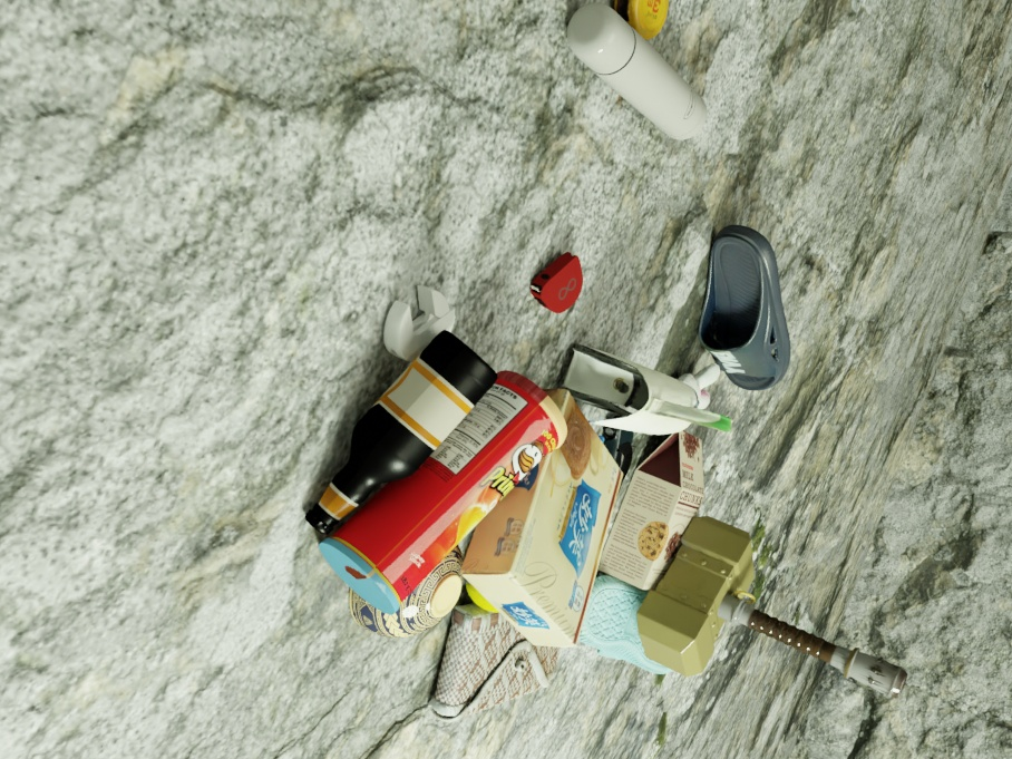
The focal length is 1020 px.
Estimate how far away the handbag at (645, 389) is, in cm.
109.0
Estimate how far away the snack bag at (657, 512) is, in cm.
134.7
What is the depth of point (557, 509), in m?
0.977
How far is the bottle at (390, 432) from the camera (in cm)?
80.3
